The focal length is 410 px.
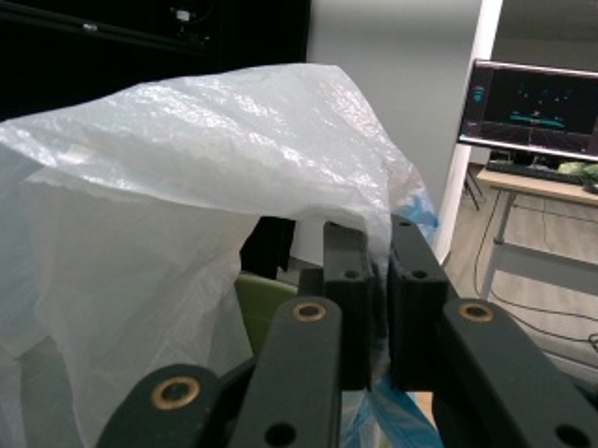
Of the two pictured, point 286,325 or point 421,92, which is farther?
point 421,92

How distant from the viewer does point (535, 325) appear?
188.5 centimetres

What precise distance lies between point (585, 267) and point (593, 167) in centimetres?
44.9

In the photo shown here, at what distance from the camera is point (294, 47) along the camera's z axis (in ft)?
5.219

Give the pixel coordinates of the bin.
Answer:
(258, 295)

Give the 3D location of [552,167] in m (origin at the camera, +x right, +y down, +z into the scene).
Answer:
(1.122, -0.253, 1.707)

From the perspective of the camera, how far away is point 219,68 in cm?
151.0

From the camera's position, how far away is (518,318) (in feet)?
6.329

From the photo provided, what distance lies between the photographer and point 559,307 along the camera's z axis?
6.826 ft

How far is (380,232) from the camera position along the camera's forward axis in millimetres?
105

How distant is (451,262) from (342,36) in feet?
4.988

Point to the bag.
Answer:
(152,215)

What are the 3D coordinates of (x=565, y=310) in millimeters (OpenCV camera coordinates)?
(1414, 462, 2040)

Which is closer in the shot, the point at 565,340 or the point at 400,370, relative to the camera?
the point at 400,370

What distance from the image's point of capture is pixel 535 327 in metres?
1.872

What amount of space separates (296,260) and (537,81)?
1.418 m

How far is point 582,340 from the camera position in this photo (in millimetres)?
1780

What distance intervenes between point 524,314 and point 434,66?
130.6 cm

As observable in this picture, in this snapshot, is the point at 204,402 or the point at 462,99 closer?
the point at 204,402
